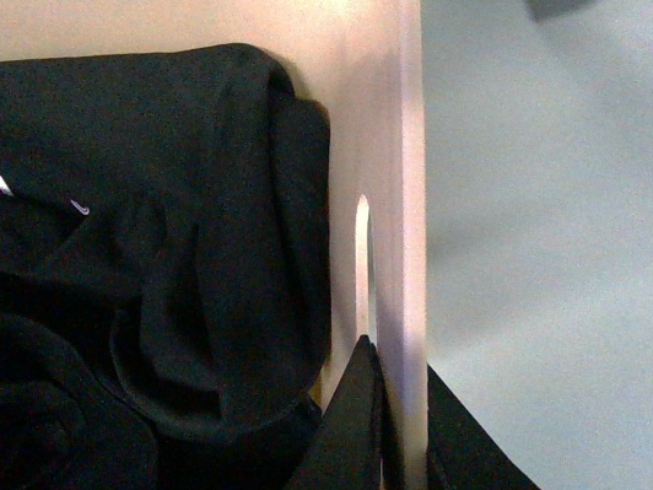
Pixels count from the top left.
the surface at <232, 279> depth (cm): 17
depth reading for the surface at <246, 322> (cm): 16
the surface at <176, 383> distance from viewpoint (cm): 20
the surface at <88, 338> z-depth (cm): 23
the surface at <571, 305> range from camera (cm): 36
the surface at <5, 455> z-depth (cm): 21
